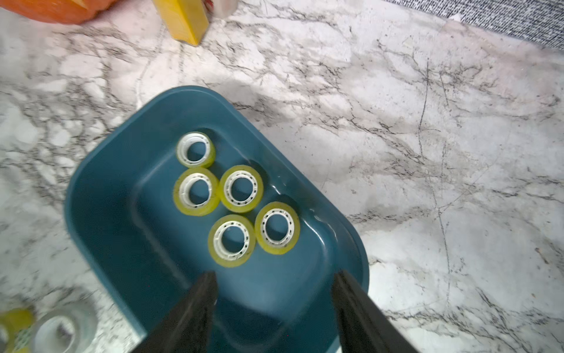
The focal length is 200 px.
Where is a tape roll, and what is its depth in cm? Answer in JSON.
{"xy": [275, 246], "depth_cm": 20.2}
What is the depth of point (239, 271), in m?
0.212
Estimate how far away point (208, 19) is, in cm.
29.2
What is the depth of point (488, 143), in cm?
25.6
